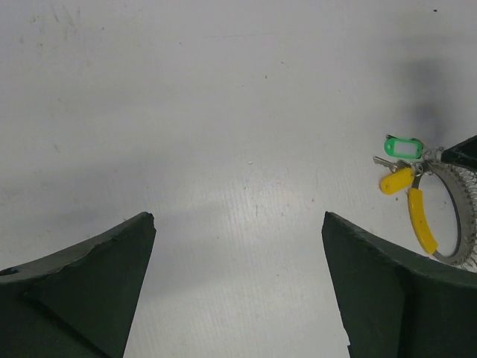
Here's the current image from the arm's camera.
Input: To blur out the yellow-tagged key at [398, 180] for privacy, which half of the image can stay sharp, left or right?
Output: left
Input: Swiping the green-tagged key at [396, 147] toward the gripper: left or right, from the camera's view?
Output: left
